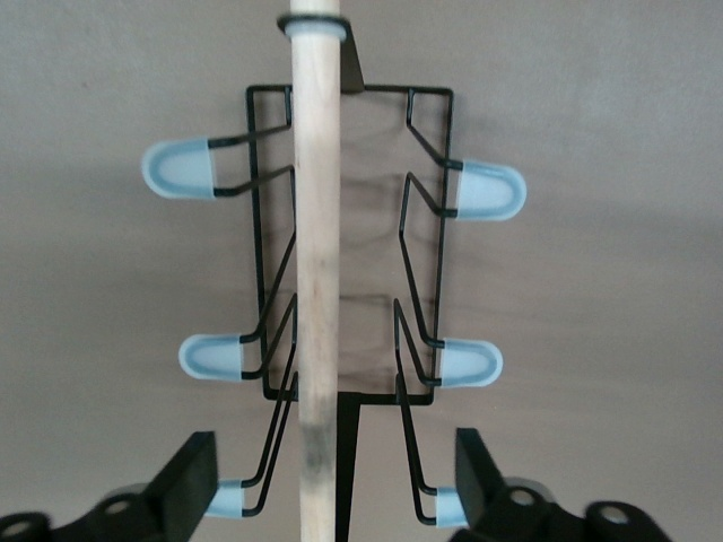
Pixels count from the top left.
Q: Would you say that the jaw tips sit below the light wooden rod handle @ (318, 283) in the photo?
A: yep
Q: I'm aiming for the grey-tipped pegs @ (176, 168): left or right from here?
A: left
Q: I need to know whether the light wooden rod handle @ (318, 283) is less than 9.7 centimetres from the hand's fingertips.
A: yep
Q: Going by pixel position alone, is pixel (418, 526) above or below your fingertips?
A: below
